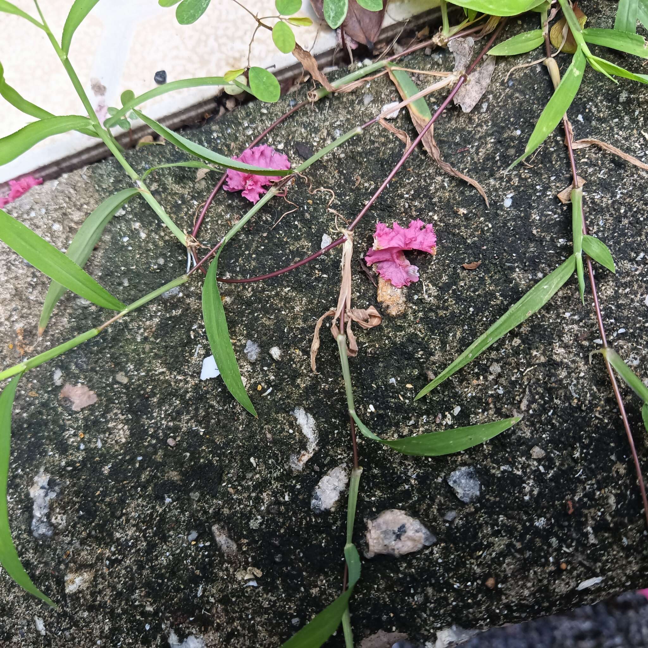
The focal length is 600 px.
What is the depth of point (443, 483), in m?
0.16
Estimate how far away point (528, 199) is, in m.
0.17
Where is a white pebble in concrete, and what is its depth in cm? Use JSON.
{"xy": [396, 534], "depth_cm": 16.3}
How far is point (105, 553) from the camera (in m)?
0.17
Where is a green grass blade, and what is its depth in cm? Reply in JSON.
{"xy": [442, 437], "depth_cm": 15.3}
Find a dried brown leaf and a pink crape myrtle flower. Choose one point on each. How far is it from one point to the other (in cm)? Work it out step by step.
Dried brown leaf: pixel (475, 77), depth ≈ 18.4 cm
Pink crape myrtle flower: pixel (395, 249), depth ≈ 17.2 cm
Gap across the image ≈ 6.0 cm
Depth gap = 18.4 − 17.2 = 1.2 cm
Straight-line distance = √(gap across the image² + depth gap²) = √(6.0² + 1.2²) = 6.1 cm
